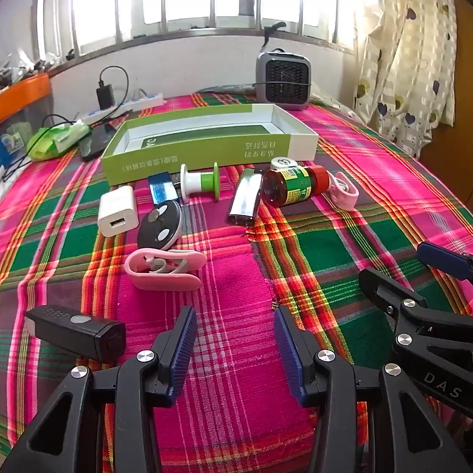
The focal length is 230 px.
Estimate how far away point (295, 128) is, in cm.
26.5
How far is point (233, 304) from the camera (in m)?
0.130
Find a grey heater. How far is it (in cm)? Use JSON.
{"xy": [281, 80], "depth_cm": 35.1}
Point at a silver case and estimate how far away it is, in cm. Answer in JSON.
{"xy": [245, 196], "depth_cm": 18.1}
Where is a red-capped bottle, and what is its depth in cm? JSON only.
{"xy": [291, 184], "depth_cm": 16.6}
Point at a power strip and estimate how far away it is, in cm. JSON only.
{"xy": [139, 102], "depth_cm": 43.7}
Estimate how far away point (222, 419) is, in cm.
8.8
